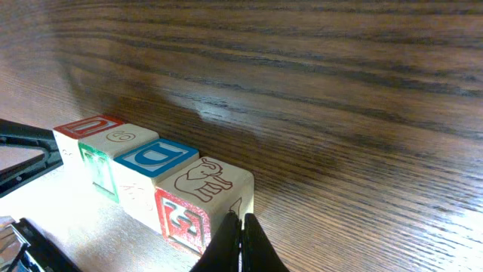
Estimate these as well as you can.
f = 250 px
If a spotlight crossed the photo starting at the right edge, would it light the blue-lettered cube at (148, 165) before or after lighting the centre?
after

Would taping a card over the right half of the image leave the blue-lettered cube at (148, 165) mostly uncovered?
yes

